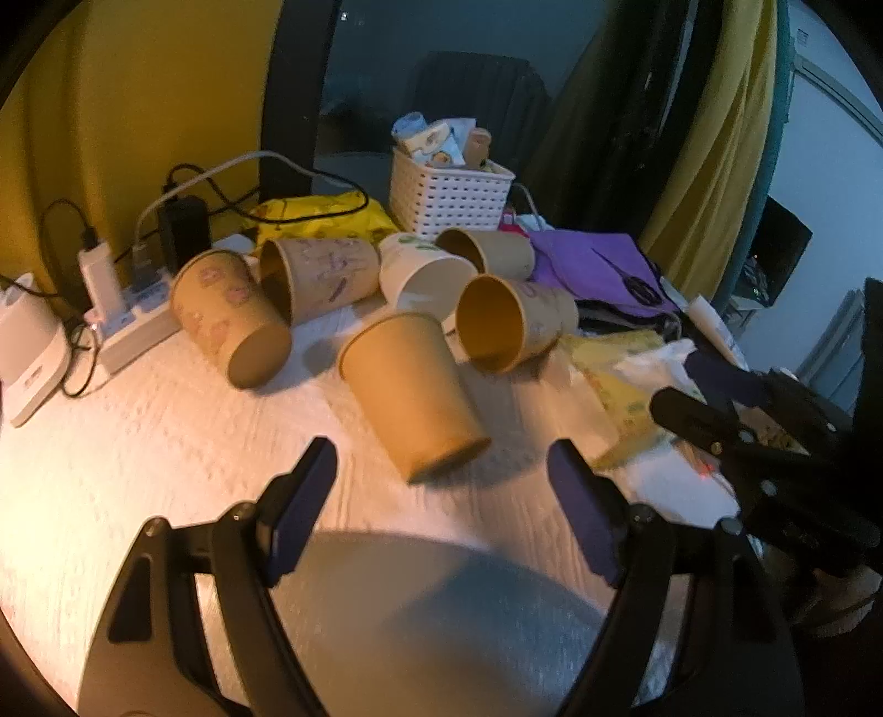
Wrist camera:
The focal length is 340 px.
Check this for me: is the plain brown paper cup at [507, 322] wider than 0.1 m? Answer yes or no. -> no
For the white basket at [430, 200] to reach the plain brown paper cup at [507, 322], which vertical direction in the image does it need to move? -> down
